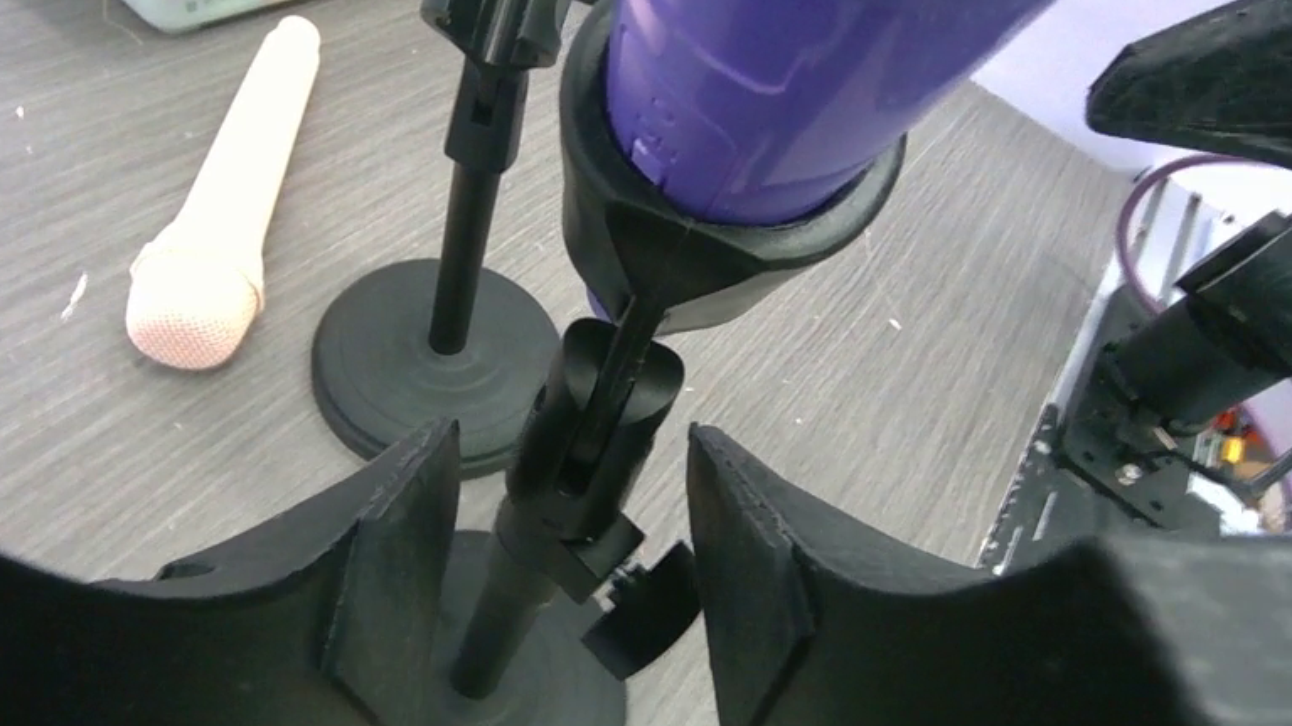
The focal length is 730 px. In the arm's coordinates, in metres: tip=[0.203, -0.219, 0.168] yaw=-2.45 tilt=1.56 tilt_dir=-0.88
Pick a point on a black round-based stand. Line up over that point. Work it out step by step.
Black round-based stand: at (555, 708)
Spot straight below the gripper: (570, 438)
Error right in the image ≈ 0.028 m (measured in the arm's xy plane; from this camera angle, the point appears left of the landing spot)
Error up in the image ≈ -0.017 m
Image right, in the arm's axes = (cos(yaw), sin(yaw)) = (cos(-2.45), sin(-2.45)) = (-0.770, -0.638)
Image up, in the arm's axes = (-sin(yaw), cos(yaw)) = (0.638, -0.770)
Move = error right × image right + error up × image up = 0.028 × (-0.770, -0.638) + (-0.017) × (0.638, -0.770) = (-0.032, -0.005) m
Target = tip + move = (0.203, -0.219) + (-0.032, -0.005) = (0.171, -0.224) m
Length of the move = √((-0.032)² + (-0.005)²) = 0.032 m
Lined up already (within 0.02 m)? 0.032 ≥ 0.02, so no
